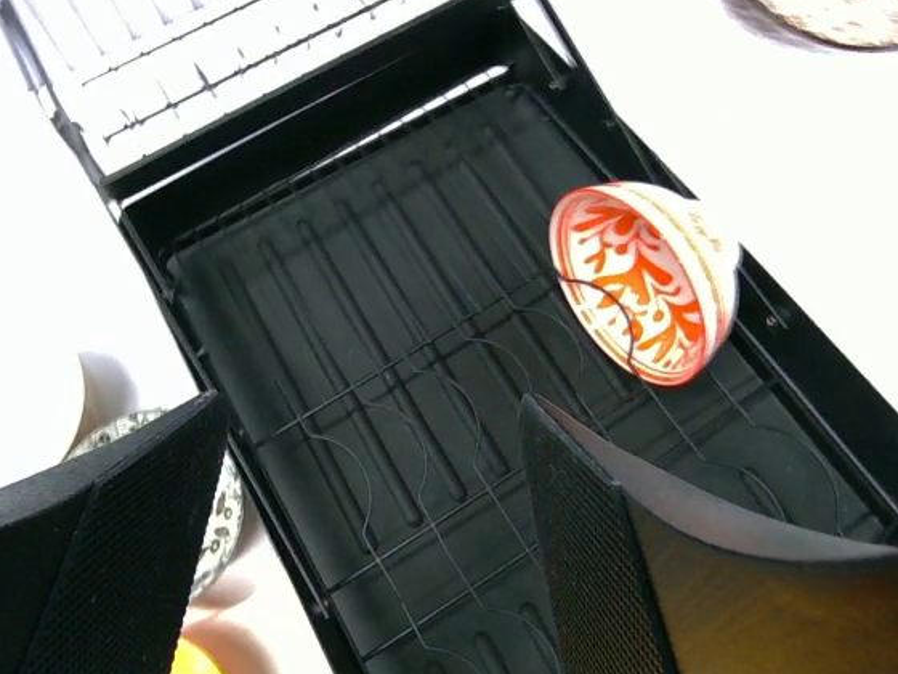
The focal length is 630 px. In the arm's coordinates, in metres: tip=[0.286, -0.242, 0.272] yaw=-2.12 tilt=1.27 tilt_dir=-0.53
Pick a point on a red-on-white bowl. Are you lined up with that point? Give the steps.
Red-on-white bowl: at (656, 262)
Spot straight below the gripper: (414, 515)
Offset right in the picture ~ 0.141 m
Offset up in the picture ~ 0.134 m
Picture right, in the arm's axes = (cos(yaw), sin(yaw)) = (cos(-2.12), sin(-2.12)) = (-0.522, -0.853)
Picture up, in the arm's axes = (-sin(yaw), cos(yaw)) = (0.853, -0.522)
Move = offset right * picture right + offset up * picture up = 0.141 * (-0.522, -0.853) + 0.134 * (0.853, -0.522) = (0.041, -0.190) m
Goal = tip + move = (0.286, -0.242) + (0.041, -0.190) = (0.327, -0.432) m
Distance to move = sqrt(0.041**2 + (-0.190)**2) = 0.194 m
Lined up (within 0.02 m)? 0.194 >= 0.02, so no
